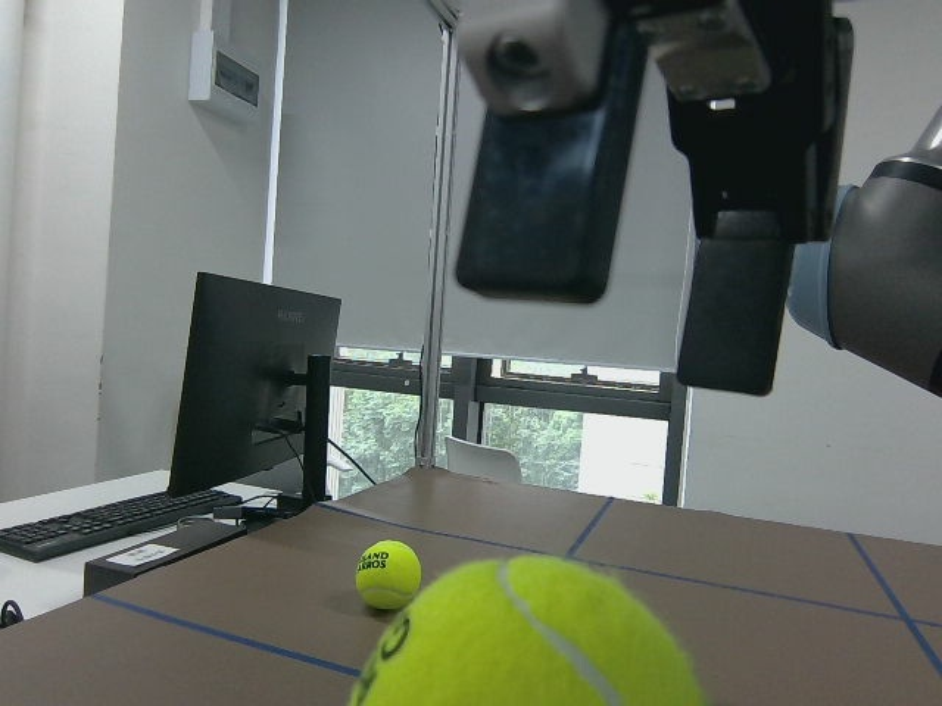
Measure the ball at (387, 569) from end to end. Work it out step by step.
True size ~ 6.6 cm
Endpoints: (387, 540), (387, 608)
Apparent size = 608 - 540 = 68 px
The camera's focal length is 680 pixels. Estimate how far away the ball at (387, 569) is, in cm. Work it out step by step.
Distance = focal length * true size / apparent size = 680 * 6.6 / 68 = 66.0 cm
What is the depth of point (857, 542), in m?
1.10
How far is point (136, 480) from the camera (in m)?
1.54
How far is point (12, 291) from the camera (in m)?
2.19
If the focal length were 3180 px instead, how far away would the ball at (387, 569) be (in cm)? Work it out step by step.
Distance = focal length * true size / apparent size = 3180 * 6.6 / 68 = 308.6 cm
